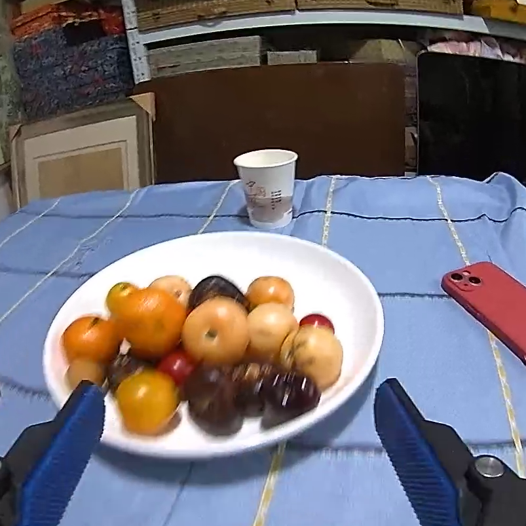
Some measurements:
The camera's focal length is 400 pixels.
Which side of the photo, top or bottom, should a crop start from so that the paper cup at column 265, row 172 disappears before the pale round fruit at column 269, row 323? top
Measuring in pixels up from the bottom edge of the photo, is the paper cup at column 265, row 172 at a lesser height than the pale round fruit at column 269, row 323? no
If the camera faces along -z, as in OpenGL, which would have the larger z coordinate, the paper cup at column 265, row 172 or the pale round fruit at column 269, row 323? the pale round fruit
